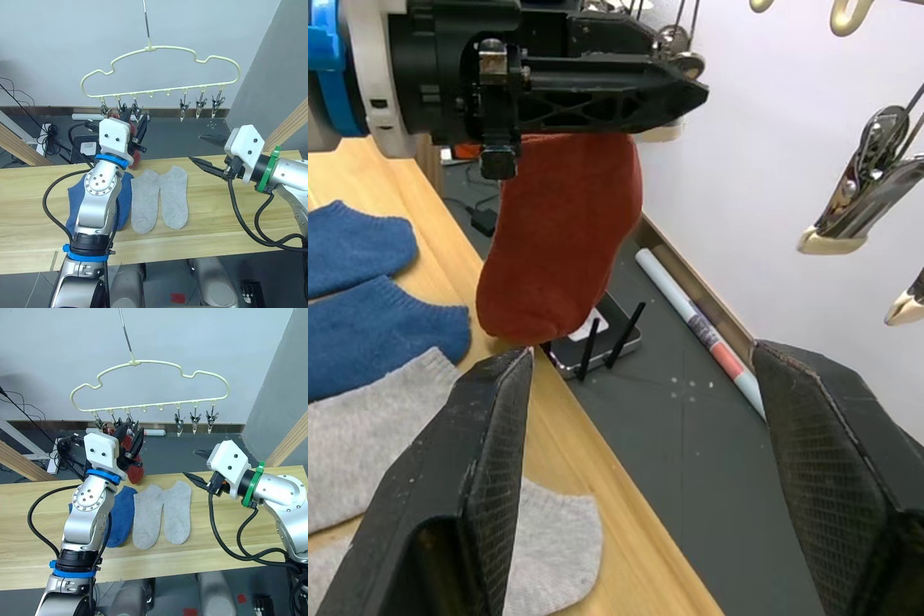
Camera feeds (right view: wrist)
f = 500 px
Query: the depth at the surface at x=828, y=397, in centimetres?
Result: The depth is 7.3 centimetres.
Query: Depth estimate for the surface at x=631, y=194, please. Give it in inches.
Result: Its depth is about 11.2 inches.
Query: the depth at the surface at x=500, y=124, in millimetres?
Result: The camera is 179 millimetres from the surface at x=500, y=124.
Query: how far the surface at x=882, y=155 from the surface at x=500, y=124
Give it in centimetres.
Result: About 13.6 centimetres, straight-line.
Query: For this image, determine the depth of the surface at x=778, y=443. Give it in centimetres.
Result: The depth is 9.3 centimetres.
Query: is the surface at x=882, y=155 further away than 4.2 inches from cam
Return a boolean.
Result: True
